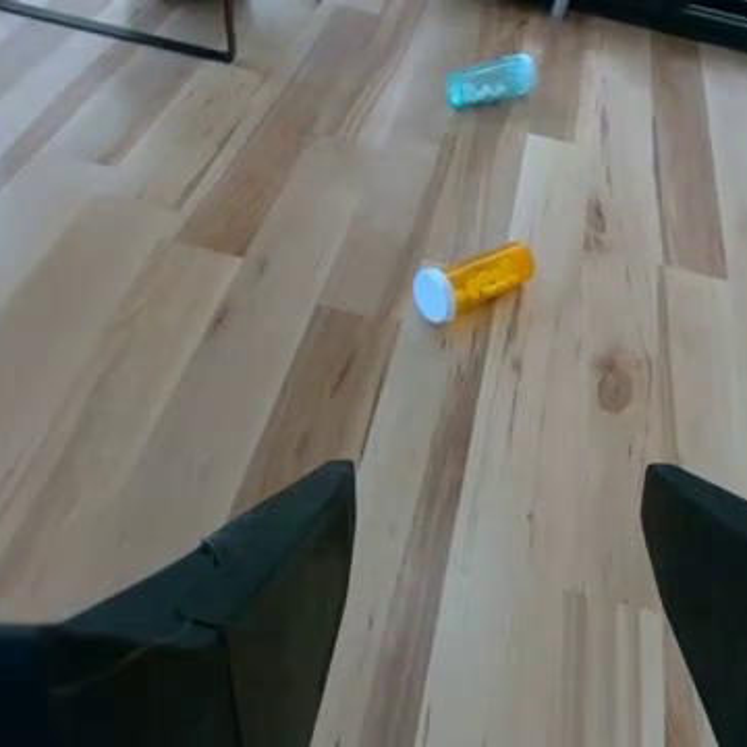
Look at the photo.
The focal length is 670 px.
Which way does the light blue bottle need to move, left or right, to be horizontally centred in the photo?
left

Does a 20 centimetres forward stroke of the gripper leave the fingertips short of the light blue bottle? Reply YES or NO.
YES

